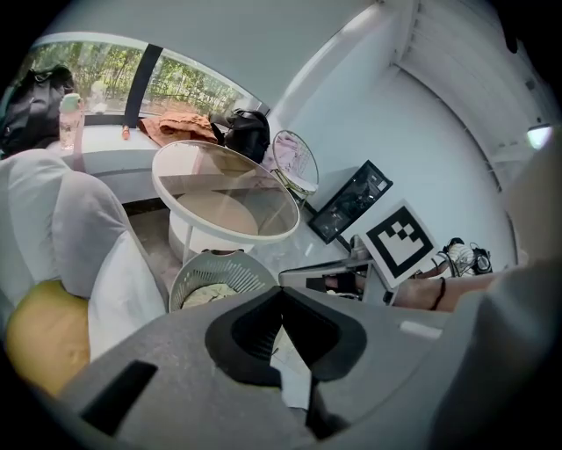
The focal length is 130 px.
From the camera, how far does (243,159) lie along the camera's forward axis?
0.734 meters

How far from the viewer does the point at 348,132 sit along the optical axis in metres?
1.527

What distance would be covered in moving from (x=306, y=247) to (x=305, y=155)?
906 millimetres

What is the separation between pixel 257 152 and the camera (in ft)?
2.721

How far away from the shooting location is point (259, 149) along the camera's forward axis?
82.9 centimetres

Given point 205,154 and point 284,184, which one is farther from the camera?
point 284,184

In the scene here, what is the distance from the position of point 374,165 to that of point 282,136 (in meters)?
1.076

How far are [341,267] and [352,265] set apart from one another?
0.043ft

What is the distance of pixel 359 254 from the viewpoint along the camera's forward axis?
13.5 centimetres

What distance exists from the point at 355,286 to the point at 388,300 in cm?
4.0

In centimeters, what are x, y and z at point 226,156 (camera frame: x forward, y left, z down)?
(69.2, 30.8, -37.1)

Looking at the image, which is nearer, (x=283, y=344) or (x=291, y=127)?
(x=283, y=344)

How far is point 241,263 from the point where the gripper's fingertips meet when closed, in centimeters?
41.0

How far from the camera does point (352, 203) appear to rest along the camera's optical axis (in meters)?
1.474

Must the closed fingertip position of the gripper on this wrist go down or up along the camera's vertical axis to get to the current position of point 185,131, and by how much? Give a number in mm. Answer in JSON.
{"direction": "up", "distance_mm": 481}

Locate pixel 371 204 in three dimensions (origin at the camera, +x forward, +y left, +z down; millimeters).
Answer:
(1350, -1041, -193)

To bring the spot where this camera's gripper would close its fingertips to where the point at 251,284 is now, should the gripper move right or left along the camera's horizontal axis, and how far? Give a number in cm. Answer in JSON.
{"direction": "left", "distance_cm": 12.7}

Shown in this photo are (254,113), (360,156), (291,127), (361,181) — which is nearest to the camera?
(254,113)

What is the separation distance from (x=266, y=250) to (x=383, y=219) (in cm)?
91.2

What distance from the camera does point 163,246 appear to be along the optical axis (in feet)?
1.756

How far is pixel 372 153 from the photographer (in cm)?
148.5

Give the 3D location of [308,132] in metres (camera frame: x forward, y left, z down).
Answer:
(1.566, -0.377, -1.191)

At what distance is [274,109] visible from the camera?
0.910 meters

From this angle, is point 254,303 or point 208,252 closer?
point 254,303

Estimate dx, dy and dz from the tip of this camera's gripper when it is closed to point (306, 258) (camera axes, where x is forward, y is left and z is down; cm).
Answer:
(109.7, -23.2, 30.1)

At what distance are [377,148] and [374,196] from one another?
2.496 feet

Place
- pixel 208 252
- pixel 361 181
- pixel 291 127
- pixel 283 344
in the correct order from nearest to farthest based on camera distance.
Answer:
pixel 208 252 < pixel 283 344 < pixel 291 127 < pixel 361 181
